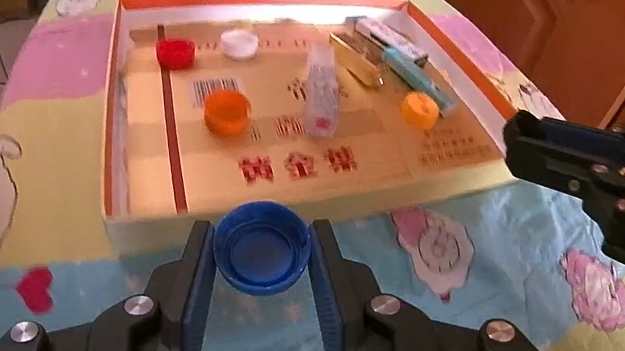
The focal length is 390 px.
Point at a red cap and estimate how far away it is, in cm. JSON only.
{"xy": [174, 54], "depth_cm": 27.6}
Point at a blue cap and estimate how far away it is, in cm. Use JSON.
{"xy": [261, 241], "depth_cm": 12.0}
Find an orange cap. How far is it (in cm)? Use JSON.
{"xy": [227, 108], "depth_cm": 24.3}
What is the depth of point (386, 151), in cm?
25.4
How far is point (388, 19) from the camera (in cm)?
38.8
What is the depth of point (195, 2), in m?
0.328
